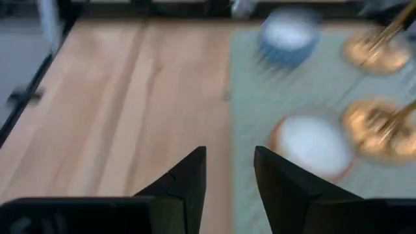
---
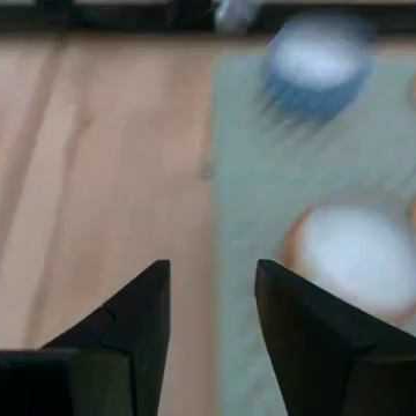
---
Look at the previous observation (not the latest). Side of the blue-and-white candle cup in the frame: right.
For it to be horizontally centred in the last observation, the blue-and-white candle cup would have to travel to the left.
